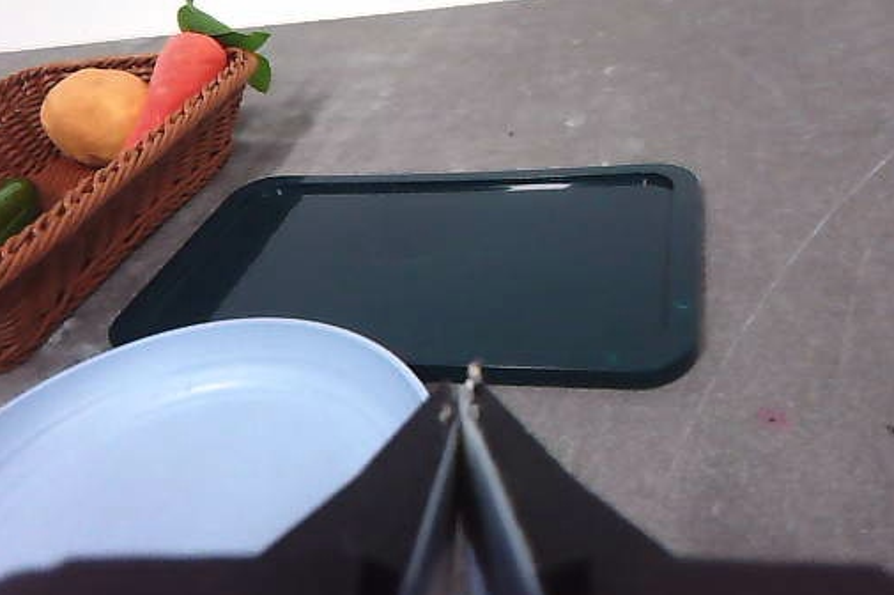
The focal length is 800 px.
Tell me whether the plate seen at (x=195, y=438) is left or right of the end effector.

left

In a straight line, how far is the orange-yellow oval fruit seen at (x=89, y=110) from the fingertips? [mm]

437

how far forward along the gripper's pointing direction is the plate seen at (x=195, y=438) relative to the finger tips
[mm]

149

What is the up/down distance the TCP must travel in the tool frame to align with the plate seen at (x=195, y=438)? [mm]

down 109

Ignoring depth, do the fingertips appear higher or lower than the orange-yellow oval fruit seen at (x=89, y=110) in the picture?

lower

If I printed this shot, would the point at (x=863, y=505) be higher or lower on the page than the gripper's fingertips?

lower

